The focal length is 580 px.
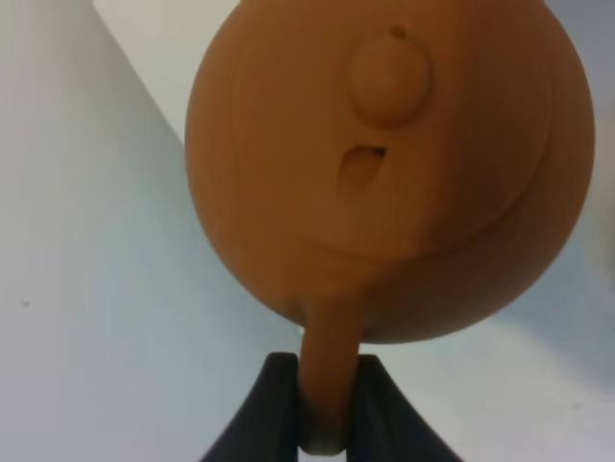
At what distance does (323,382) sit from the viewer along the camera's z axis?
0.097 m

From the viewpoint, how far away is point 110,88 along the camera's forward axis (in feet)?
1.187

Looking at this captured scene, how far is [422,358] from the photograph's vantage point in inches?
11.08

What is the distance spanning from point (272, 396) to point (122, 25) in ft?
0.973

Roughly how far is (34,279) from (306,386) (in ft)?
1.070

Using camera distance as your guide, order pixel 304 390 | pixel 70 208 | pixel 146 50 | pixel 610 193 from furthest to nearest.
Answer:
pixel 70 208
pixel 146 50
pixel 610 193
pixel 304 390

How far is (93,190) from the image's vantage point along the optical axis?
0.370 meters

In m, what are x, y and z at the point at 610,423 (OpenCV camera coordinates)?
(0.115, 0.074, 0.222)

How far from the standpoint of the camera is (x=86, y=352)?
0.381m

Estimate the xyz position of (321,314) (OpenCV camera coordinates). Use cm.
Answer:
(0.3, 1.4, 9.8)

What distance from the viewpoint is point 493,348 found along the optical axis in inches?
9.72

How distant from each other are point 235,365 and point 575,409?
0.213 meters

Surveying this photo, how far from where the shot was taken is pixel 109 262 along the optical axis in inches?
14.78

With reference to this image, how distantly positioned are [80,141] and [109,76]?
4.4 cm

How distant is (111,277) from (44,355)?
0.067 m

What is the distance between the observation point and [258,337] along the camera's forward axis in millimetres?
377

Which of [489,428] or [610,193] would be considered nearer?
[610,193]

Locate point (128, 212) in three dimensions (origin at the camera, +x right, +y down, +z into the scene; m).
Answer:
(-0.112, -0.010, 0.372)

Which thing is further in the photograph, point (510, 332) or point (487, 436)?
point (487, 436)

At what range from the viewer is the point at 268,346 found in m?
0.378

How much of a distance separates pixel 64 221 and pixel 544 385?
0.951ft

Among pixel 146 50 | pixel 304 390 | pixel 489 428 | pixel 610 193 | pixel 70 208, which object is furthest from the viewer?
pixel 70 208
